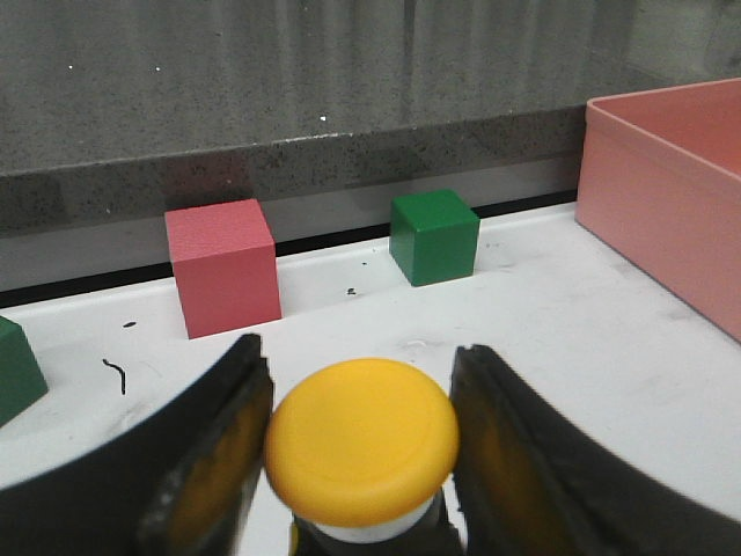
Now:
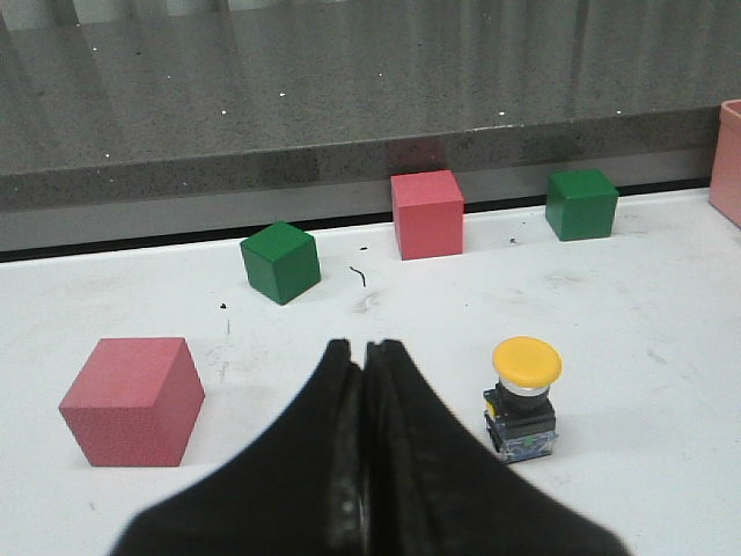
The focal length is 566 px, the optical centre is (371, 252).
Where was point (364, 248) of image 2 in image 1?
[130, 324]
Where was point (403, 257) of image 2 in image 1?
[190, 334]
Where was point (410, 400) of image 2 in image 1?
on the gripper
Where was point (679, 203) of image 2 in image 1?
[544, 224]
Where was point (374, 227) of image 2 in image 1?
[151, 287]
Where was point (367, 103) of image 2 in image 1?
[131, 106]
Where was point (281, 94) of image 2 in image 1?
[0, 95]
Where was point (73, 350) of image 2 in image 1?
out of view
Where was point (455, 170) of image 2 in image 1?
[263, 199]
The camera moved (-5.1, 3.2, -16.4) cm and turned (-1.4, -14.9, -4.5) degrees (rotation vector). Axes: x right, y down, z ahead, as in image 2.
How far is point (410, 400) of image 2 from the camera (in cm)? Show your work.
Same point in image 1: it moves with the camera, so can't triangulate
Depth ≈ 9.4 cm
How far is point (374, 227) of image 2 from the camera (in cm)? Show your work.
Same point in image 1: (151, 287)
Lens distortion: small
With the camera's turn undone = (151, 287) rotated by (1.4, 14.9, 4.5) degrees = (307, 261)
Parallax in x = 307 − 374 = -67 px
Pixels from centre = 307 − 371 = -64 px
Depth = (focal length × move right − pixels from centre × move ahead) / parallax = (566 × (-5.1) − (-64) × (-16.4)) / (-67) = (-2886.6 − 1049.6) / (-67) = -3936.2 / (-67) = 58.7 cm
